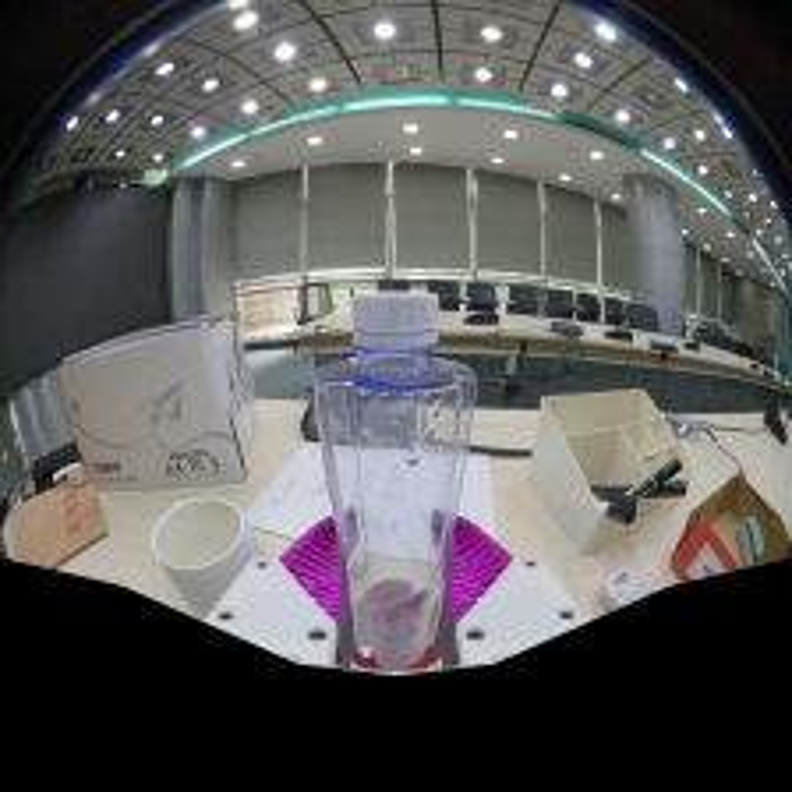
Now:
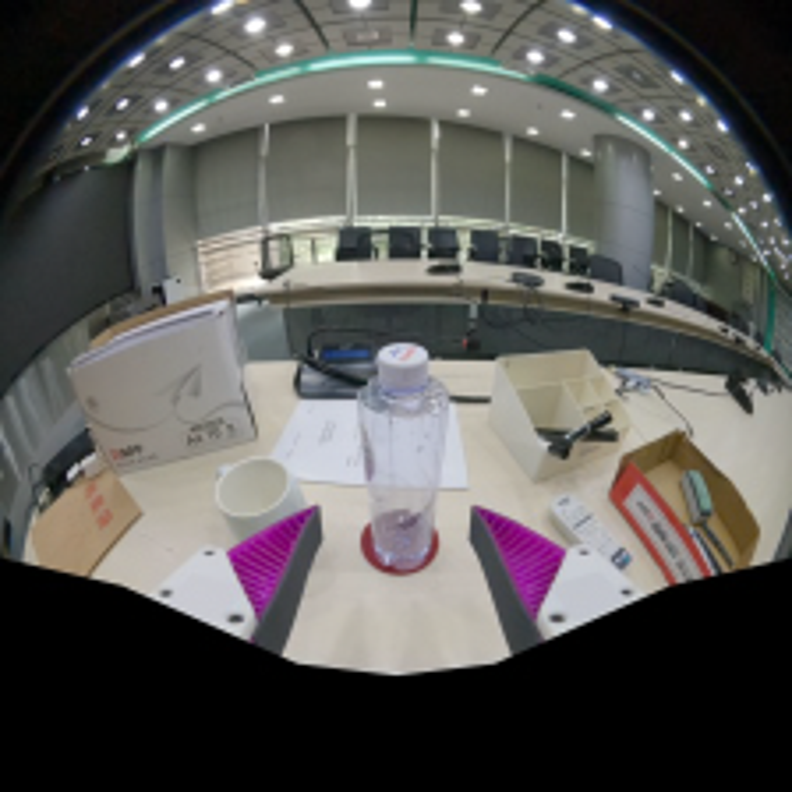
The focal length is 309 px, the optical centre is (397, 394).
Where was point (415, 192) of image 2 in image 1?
[453, 245]
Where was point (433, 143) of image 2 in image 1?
[468, 193]
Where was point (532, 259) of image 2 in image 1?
[569, 313]
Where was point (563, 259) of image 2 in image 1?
[600, 312]
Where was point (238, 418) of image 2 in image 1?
[224, 453]
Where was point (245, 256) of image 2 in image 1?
[284, 301]
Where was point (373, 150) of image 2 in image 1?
[411, 200]
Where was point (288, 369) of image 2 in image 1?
[298, 409]
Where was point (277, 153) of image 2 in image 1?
[317, 198]
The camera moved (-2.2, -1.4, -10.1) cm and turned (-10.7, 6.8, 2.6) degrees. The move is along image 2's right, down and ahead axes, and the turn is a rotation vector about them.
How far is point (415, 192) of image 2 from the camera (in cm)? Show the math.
In image 1: (453, 245)
Lens distortion: too large to triangulate
Depth by eye: about 433.9 cm
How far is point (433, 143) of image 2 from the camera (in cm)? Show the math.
In image 1: (468, 193)
Lens distortion: too large to triangulate
Depth by eye: about 384.7 cm
